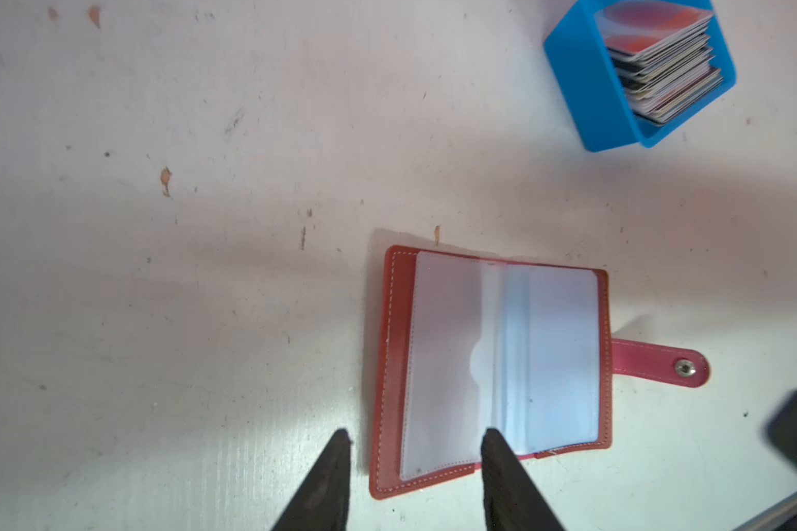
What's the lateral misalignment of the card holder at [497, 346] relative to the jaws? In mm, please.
Around 45 mm to the right.
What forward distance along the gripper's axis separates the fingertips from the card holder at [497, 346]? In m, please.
0.083 m.
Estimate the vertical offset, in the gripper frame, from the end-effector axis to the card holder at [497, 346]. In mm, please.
Move 37 mm down.
